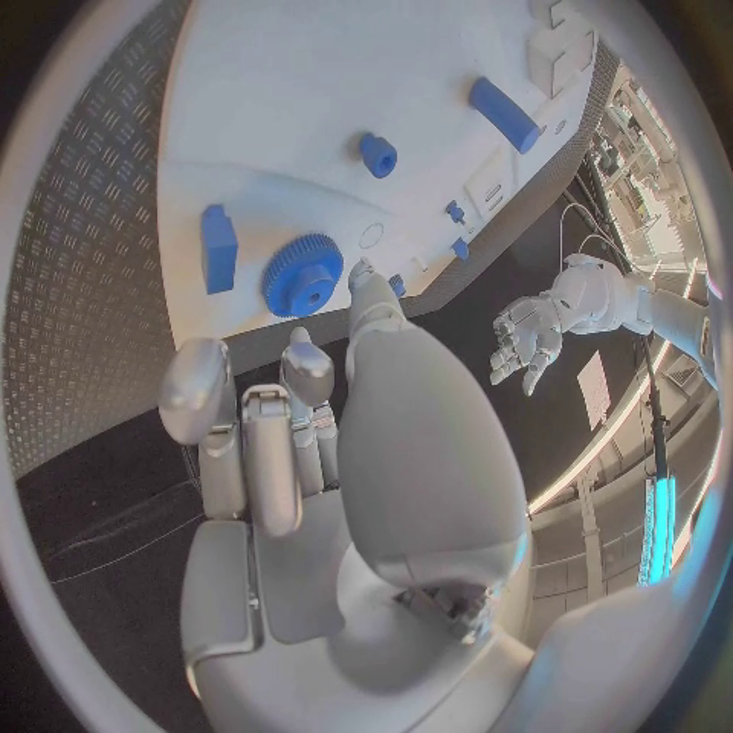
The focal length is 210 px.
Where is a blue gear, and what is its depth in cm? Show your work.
Pixel: (301, 278)
Edges: (269, 310), (335, 244)
Size in the image = √((335 - 269)² + (310 - 244)²) = 93 px
Actual size ≈ 5.6 cm
Distance = focal length × actual size / size in the image = 210 × 5.6 / 93 = 12.6 cm
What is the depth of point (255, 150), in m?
0.053
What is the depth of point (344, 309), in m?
0.252
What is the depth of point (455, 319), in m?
0.935
